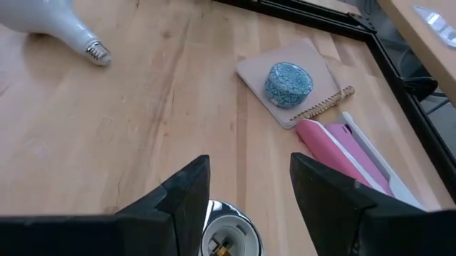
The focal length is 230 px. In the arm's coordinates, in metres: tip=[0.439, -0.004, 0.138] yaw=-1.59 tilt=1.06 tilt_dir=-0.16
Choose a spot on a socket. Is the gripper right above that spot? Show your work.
Socket: at (227, 238)
Going straight down, the gripper lands at: (202, 240)
Gap right in the image ≈ 0.023 m
Gap up in the image ≈ 0.003 m
Image right, in the arm's axes = (cos(yaw), sin(yaw)) = (cos(-1.59), sin(-1.59)) = (-0.019, -1.000)
Image up, in the arm's axes = (-sin(yaw), cos(yaw)) = (1.000, -0.019)
Move = gap right × image right + gap up × image up = 0.023 × (-0.019, -1.000) + 0.003 × (1.000, -0.019) = (0.003, -0.023) m
Target = tip + move = (0.439, -0.004) + (0.003, -0.023) = (0.442, -0.027) m
Distance to move = √(0.003² + (-0.023)²) = 0.023 m
Lined up (within 0.02 m)? 0.023 ≥ 0.02, so no
